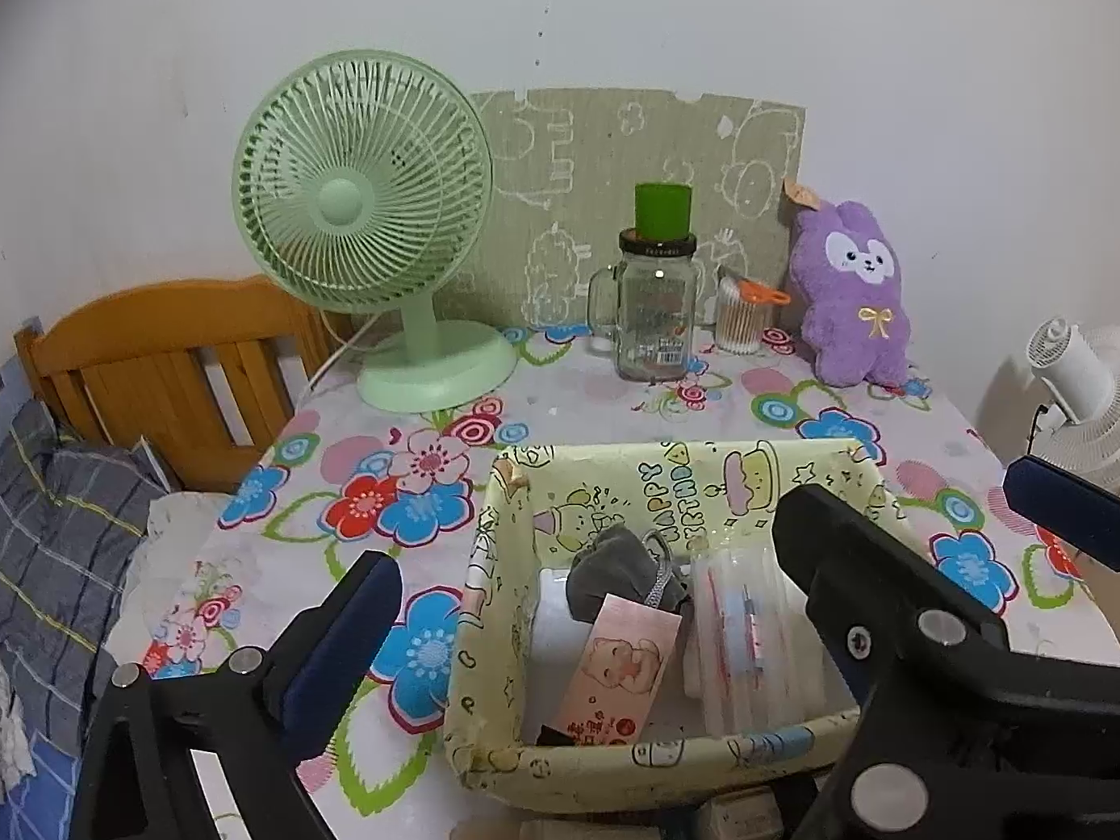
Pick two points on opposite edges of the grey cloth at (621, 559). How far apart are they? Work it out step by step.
Actual size ~ 3.8 cm
Edges: (617, 524), (627, 599)
Apparent size = sqrt((627 - 617)**2 + (599 - 524)**2) = 76 px
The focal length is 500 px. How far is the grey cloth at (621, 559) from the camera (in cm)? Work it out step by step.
Depth = focal length * actual size / apparent size = 500 * 3.8 / 76 = 25.0 cm
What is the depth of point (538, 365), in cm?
52.1
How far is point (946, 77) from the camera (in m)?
0.413
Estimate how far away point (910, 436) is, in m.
0.414
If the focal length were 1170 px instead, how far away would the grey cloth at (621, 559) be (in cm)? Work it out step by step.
Depth = focal length * actual size / apparent size = 1170 * 3.8 / 76 = 58.5 cm
